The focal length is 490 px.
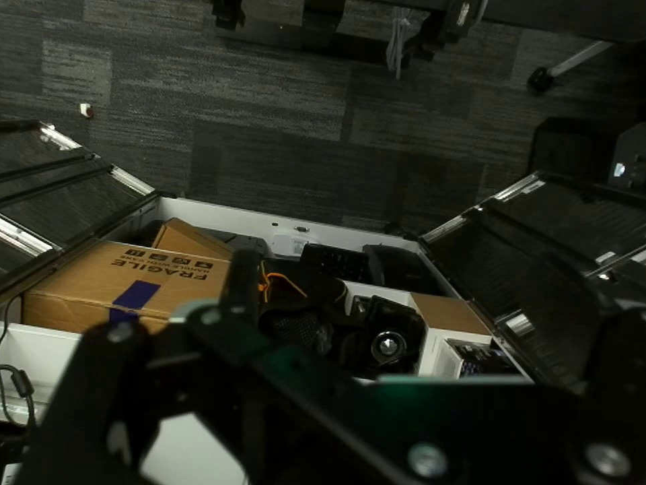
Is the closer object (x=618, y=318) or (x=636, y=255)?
(x=618, y=318)

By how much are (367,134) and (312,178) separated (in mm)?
169

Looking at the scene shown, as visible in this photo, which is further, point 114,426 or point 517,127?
point 517,127

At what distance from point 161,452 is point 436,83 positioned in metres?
0.97

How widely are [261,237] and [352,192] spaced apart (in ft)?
0.85

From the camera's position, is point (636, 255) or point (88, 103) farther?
point (88, 103)

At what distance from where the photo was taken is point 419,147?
1.20 m

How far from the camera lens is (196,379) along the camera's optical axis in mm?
113

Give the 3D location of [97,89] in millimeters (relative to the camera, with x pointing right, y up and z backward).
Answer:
(-541, 368, -1165)

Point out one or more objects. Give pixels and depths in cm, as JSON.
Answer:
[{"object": "cardboard box", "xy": [132, 279], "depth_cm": 76.6}]

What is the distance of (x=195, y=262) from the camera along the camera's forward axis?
0.85 m

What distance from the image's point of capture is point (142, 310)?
0.70 meters

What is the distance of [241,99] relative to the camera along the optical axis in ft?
3.85

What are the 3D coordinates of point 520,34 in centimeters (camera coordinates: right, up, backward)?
(45.6, 48.1, -116.8)

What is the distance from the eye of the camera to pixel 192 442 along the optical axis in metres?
0.75

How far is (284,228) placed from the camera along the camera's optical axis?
110.4 cm

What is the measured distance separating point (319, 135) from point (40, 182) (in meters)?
0.61

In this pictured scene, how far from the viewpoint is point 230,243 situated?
3.546 ft
